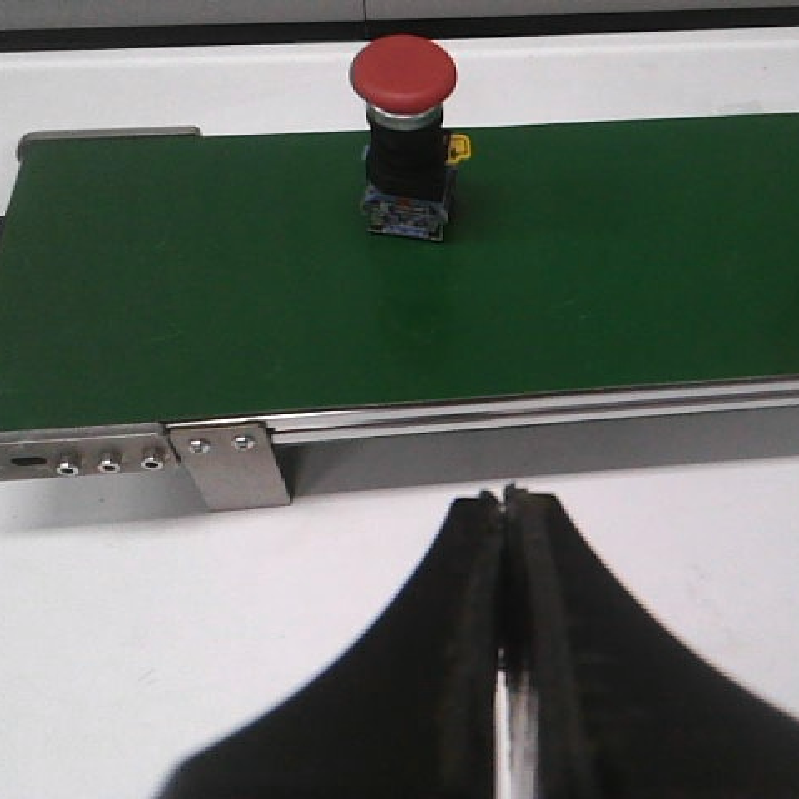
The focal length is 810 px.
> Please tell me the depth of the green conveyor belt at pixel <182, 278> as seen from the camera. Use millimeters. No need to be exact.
326
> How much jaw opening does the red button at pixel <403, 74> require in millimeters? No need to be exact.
37
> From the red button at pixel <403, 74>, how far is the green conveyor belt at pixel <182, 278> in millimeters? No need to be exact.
121
